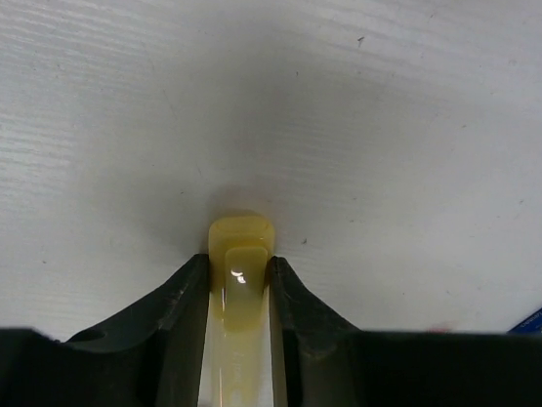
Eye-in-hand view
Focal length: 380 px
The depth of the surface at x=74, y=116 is 11.3 cm.
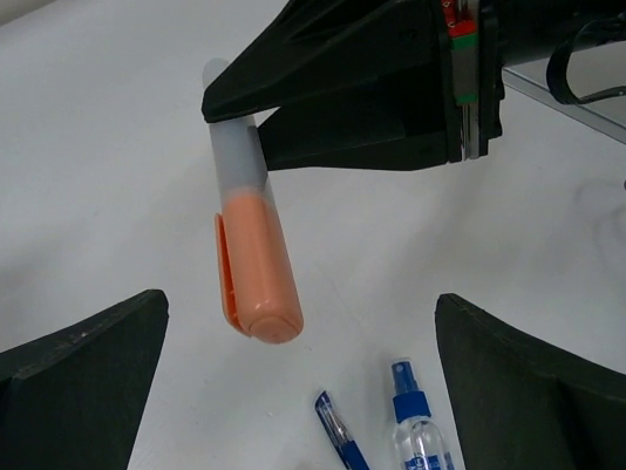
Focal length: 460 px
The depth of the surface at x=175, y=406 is 29.8 cm.
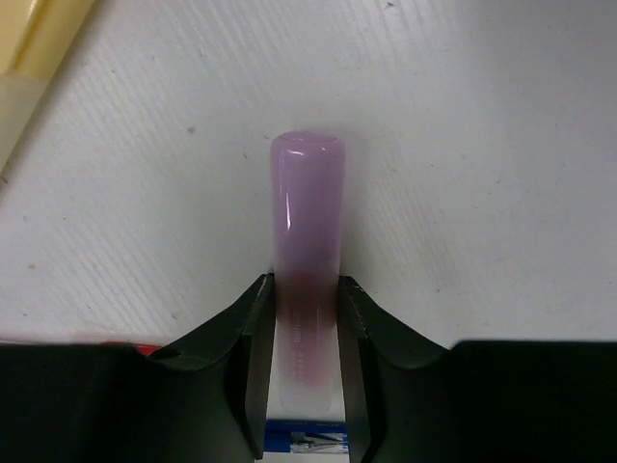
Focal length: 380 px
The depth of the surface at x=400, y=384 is 4.4 cm.
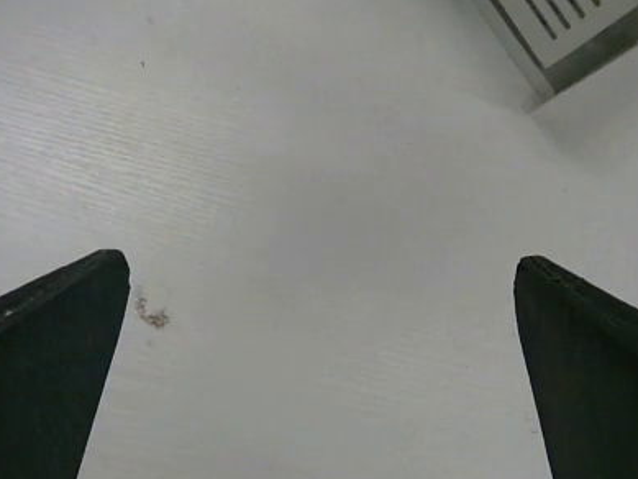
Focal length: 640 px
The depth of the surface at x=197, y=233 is 32.7 cm.
